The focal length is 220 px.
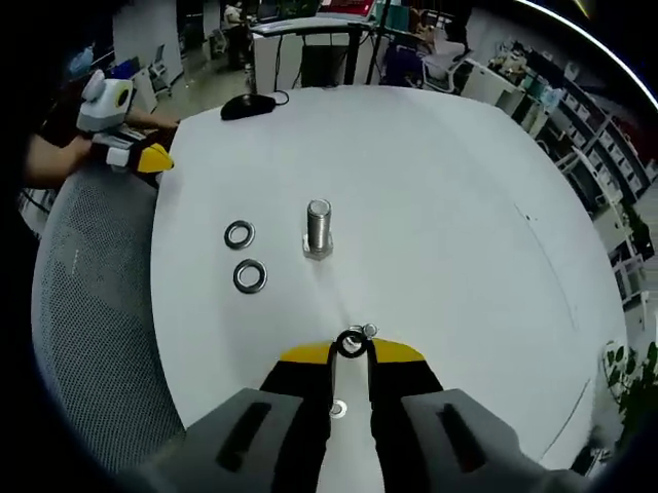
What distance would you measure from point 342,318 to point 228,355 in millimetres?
116

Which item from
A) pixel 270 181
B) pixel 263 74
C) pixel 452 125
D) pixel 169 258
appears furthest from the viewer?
pixel 263 74

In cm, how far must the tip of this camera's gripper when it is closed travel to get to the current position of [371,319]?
7.3

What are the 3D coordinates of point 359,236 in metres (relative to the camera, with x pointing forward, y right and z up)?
(0.238, 0.019, 0.010)

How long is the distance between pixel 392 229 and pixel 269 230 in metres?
0.139

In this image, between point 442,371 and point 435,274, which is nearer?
point 442,371

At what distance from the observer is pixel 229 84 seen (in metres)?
2.222

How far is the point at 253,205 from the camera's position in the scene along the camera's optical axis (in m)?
0.243

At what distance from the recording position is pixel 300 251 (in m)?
0.223

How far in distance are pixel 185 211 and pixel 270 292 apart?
0.168 metres

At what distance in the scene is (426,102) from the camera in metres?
0.467

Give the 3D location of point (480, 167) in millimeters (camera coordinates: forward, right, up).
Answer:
(347, 273, 154)

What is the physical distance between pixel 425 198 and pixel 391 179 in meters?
0.054

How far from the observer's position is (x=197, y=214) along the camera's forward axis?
230mm

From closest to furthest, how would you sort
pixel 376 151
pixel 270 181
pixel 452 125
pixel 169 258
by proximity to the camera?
1. pixel 169 258
2. pixel 270 181
3. pixel 376 151
4. pixel 452 125

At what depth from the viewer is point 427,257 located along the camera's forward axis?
23.6 centimetres

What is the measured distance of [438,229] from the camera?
0.843 ft

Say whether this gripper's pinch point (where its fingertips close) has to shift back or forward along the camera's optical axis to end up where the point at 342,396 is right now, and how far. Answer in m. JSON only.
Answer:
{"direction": "forward", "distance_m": 0.032}

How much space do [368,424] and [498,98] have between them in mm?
4086

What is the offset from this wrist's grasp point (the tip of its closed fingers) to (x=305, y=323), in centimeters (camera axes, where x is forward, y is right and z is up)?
(6.1, -4.5, -1.6)

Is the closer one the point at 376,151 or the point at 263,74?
the point at 376,151

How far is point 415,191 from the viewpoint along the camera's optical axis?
284 mm

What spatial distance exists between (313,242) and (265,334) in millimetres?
97

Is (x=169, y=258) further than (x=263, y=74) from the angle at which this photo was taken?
No

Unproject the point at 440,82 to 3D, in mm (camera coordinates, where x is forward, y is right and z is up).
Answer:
(1592, 1008, 1675)

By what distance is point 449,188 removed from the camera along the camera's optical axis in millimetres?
298

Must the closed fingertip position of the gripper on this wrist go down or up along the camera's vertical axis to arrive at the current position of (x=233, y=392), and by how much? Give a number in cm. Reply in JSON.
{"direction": "down", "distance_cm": 8.0}
